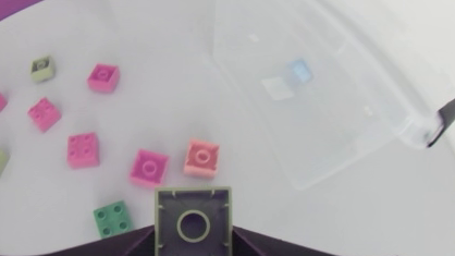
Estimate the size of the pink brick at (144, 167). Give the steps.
True size ≈ 3.2 cm
Edge pixels: (133, 165), (165, 173)
Apparent size = √((165 − 133)² + (173 − 165)²) = 33 px
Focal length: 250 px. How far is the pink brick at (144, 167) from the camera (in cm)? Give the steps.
Depth = focal length × true size ÷ apparent size = 250 × 3.2 ÷ 33 = 24.2 cm
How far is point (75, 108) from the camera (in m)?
0.278
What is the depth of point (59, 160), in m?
0.247
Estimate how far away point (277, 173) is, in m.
0.268
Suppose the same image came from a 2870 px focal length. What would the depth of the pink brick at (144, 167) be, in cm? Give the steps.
Depth = focal length × true size ÷ apparent size = 2870 × 3.2 ÷ 33 = 278.3 cm
